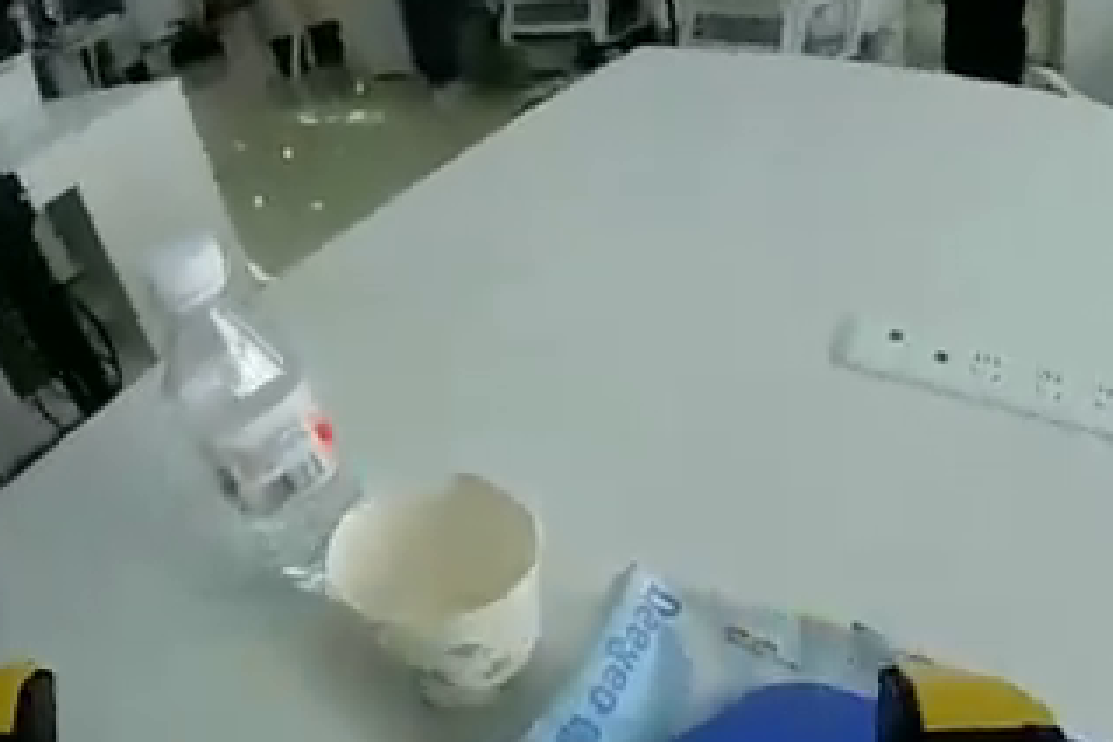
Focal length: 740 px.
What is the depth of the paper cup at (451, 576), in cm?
25.1
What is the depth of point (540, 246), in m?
0.561
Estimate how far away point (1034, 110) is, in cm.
59.8
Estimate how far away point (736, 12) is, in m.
1.994
